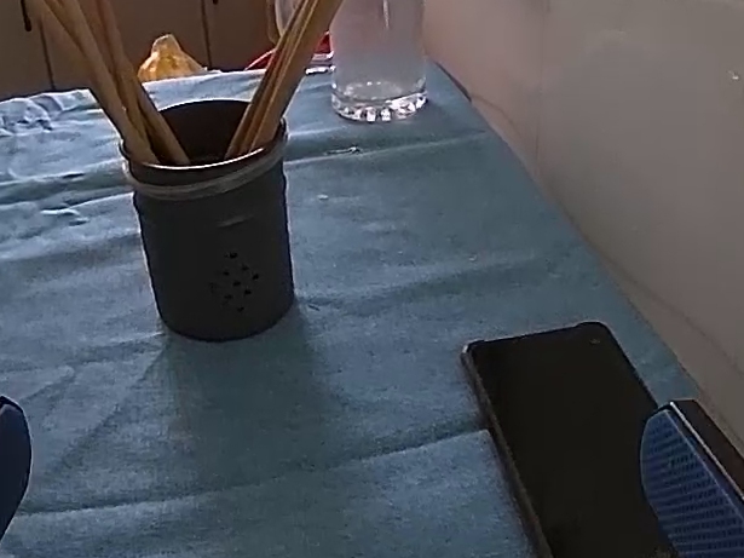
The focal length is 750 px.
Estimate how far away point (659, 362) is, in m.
0.330
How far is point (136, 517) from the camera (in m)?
0.270
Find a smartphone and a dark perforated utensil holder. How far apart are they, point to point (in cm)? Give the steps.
Smartphone: pixel (566, 408), depth ≈ 30.4 cm
Dark perforated utensil holder: pixel (217, 217), depth ≈ 33.4 cm
Offset in the image plane ≈ 17.5 cm
Depth offset = 33.4 − 30.4 = 3.0 cm
Distance = √(offset in the image plane² + depth offset²) = √(17.5² + 3.0²) = 17.8 cm
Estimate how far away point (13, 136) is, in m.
0.610
